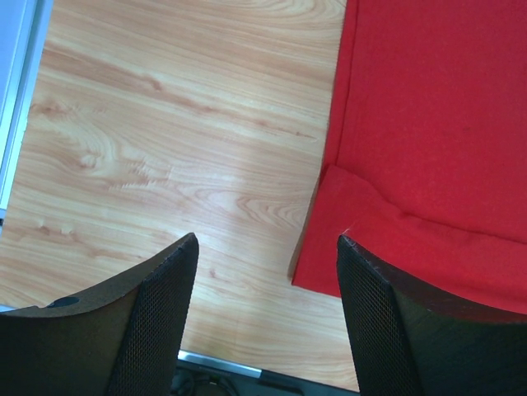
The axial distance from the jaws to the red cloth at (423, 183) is 0.150 m.
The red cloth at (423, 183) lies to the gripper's right.
